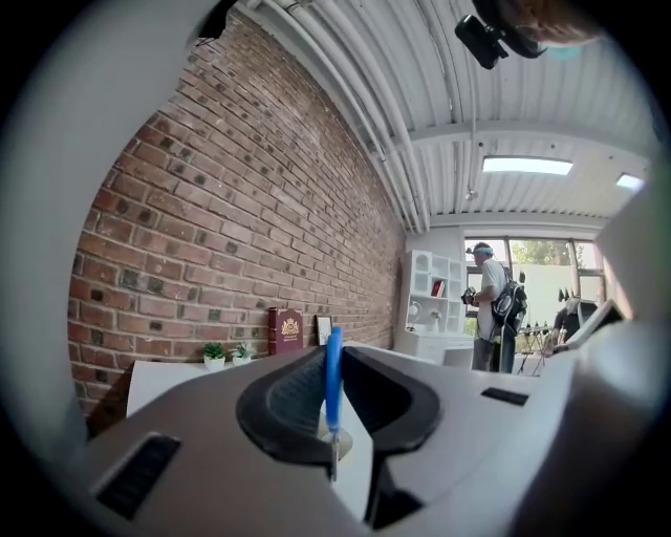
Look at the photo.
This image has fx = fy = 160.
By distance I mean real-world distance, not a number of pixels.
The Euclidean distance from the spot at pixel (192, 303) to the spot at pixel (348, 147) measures 152.9 centimeters.
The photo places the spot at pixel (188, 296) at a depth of 38.4 centimeters.
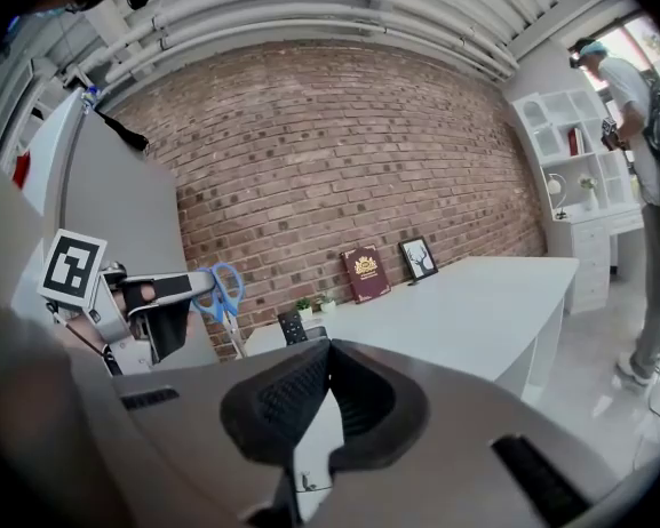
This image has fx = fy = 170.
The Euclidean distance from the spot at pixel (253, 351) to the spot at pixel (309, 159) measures 83.9 centimeters.
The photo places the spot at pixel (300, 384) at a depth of 7.4 centimeters.
